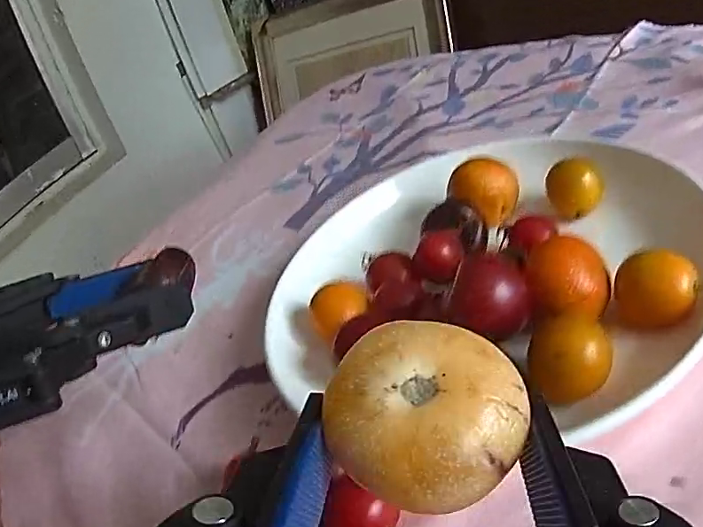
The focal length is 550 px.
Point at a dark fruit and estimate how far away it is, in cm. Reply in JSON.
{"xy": [491, 304], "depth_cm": 23.2}
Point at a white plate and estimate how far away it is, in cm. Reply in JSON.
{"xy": [653, 205], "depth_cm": 30.4}
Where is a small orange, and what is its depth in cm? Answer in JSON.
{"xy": [658, 284], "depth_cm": 23.1}
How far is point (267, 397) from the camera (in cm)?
30.4
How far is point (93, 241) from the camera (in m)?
1.219
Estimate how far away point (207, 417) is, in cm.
30.3
